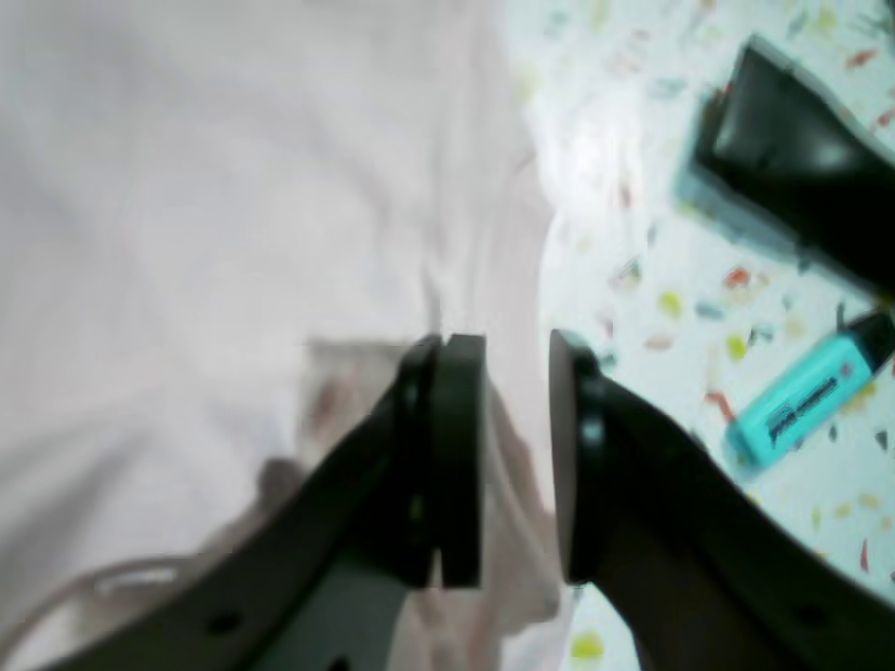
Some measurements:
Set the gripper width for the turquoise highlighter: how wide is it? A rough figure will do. about 3 cm
